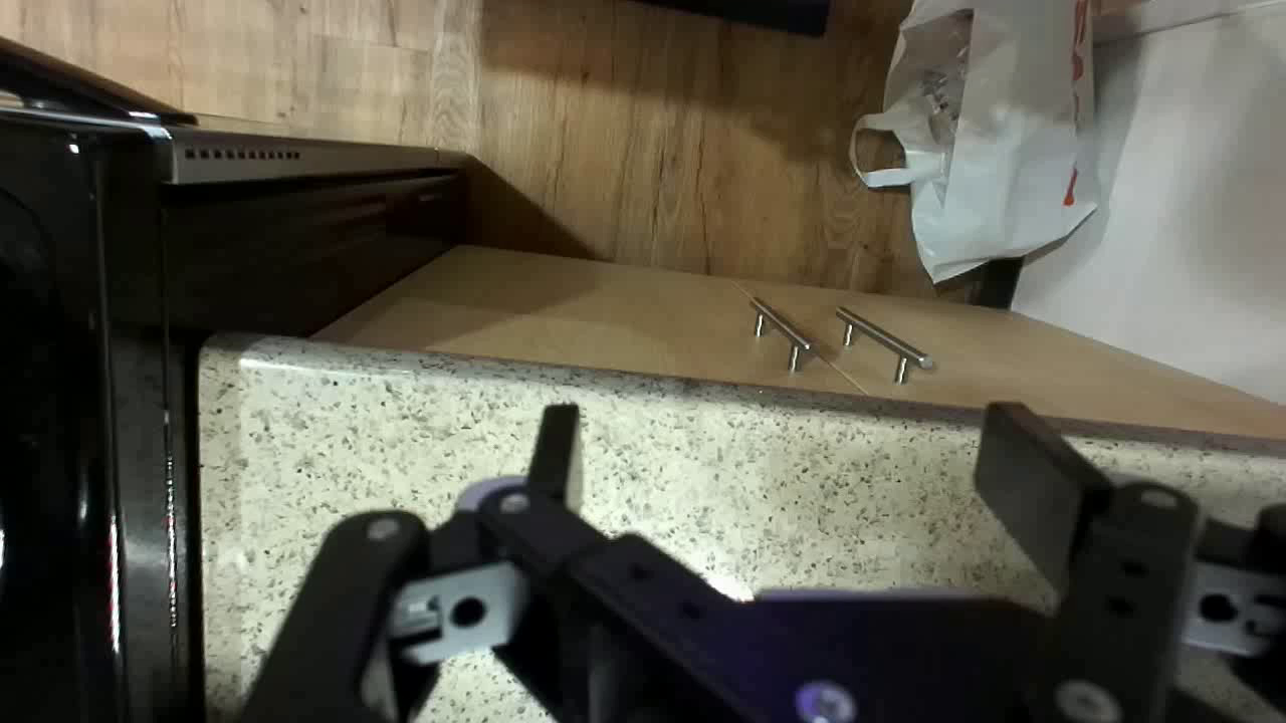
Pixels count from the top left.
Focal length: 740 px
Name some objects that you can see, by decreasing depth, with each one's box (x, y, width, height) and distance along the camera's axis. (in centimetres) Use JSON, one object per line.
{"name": "white plastic bag", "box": [850, 0, 248, 282], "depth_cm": 99.4}
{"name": "wooden cabinet", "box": [317, 246, 969, 193], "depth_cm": 72.6}
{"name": "black oven", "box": [0, 40, 464, 683], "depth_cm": 30.8}

